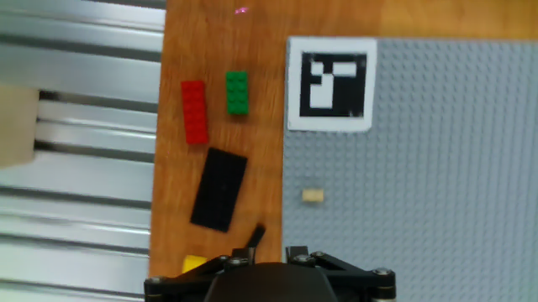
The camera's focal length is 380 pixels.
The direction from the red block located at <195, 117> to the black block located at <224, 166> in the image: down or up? Down.
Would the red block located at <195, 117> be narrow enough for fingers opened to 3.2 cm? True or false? True.
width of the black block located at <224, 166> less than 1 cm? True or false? False.
